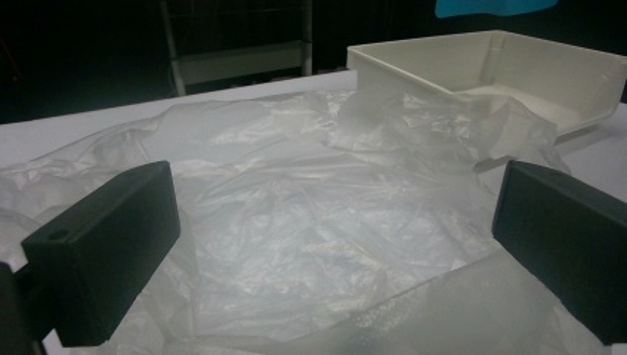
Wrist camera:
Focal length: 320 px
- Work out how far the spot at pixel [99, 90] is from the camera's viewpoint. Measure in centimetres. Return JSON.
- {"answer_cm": 165}
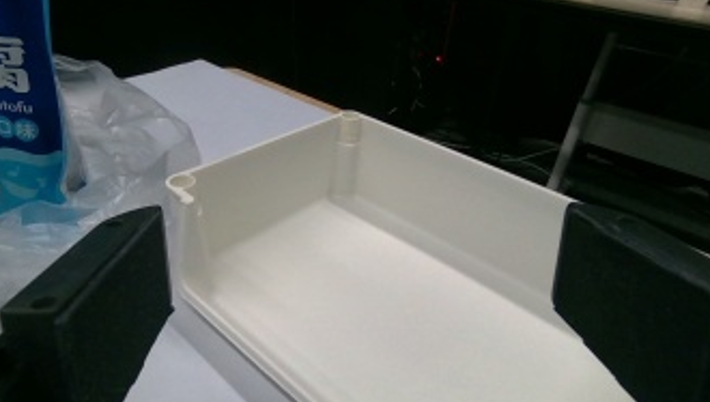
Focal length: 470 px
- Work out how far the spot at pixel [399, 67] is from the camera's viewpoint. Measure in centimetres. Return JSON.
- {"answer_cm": 189}
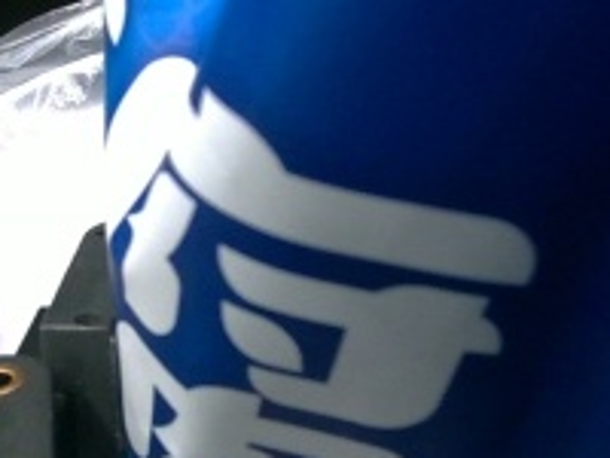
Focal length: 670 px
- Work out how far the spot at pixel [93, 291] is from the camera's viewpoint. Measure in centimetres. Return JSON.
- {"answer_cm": 9}
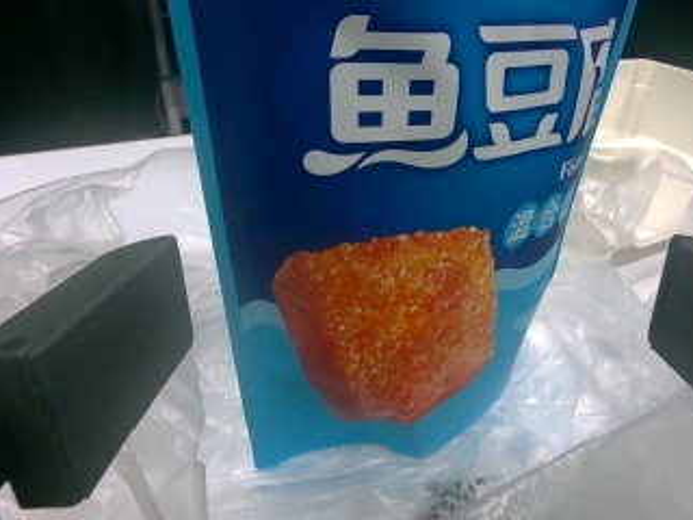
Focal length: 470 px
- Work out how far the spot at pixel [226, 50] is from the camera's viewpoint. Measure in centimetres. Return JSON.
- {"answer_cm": 10}
